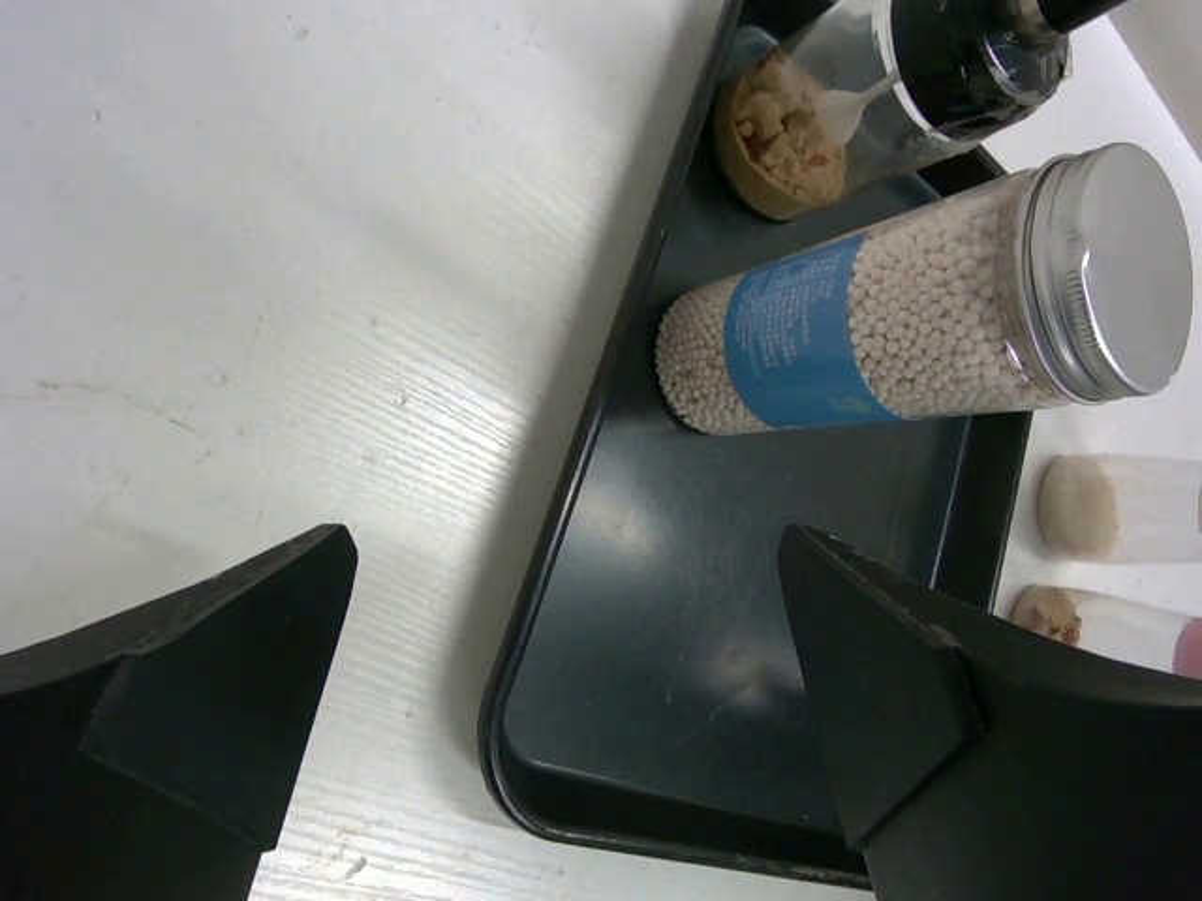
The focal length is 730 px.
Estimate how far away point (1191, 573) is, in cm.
51.6
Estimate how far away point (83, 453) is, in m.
0.18
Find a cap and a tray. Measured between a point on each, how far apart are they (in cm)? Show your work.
Cap: at (1109, 261), depth: about 15.5 cm
Tray: at (648, 731), depth: about 27.2 cm
Gap in the image plane: about 16.8 cm
Depth gap = 27.2 - 15.5 = 11.7 cm
Total distance = sqrt(gap in the image plane^2 + depth gap^2) = sqrt(16.8^2 + 11.7^2) = 20.5 cm
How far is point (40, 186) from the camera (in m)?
0.18
